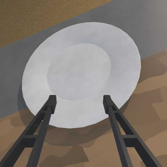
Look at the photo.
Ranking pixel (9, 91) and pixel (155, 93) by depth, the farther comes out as pixel (9, 91).
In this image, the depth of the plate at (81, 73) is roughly 0.24m.
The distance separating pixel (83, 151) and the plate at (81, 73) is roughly 0.12m.
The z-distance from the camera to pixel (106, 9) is 0.31m.
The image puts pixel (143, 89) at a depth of 0.20m.
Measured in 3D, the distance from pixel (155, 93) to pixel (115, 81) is 0.06m.
